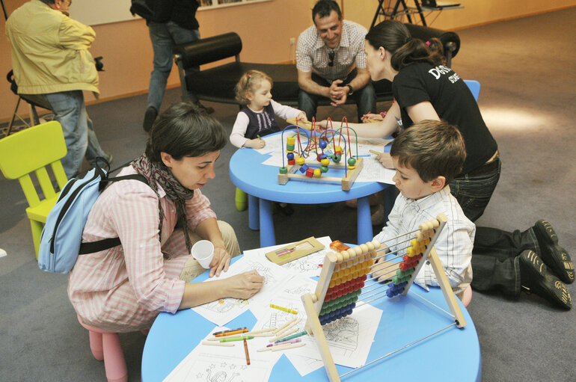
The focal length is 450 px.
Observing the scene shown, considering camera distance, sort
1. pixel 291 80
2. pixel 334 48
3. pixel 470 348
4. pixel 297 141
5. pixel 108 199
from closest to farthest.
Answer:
pixel 470 348 → pixel 108 199 → pixel 297 141 → pixel 334 48 → pixel 291 80

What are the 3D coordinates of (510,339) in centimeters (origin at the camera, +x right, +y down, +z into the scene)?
(100, 67, 203)

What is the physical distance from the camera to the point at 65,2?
3.26 metres

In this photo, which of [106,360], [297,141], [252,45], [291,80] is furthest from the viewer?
[252,45]

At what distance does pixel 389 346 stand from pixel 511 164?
290 cm

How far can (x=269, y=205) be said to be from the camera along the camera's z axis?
238 centimetres

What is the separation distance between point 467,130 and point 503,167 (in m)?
1.62

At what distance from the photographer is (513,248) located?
2359mm

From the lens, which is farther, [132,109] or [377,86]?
[132,109]

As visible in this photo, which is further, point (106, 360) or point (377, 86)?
point (377, 86)

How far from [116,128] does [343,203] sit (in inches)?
115

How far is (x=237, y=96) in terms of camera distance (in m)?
3.03

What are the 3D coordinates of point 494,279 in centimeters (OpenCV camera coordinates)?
(102, 44, 222)

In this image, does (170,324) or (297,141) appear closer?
(170,324)

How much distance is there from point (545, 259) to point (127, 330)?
2.03 m

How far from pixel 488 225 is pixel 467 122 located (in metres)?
0.92

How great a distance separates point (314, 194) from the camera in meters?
2.09

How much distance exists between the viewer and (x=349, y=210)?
3.15 meters

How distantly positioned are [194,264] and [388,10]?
22.9ft

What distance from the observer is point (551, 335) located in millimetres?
2033

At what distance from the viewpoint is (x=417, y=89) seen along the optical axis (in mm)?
2139

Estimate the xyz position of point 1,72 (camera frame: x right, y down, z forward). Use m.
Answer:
(-3.23, -1.33, 5.07)

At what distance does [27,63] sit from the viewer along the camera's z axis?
337cm
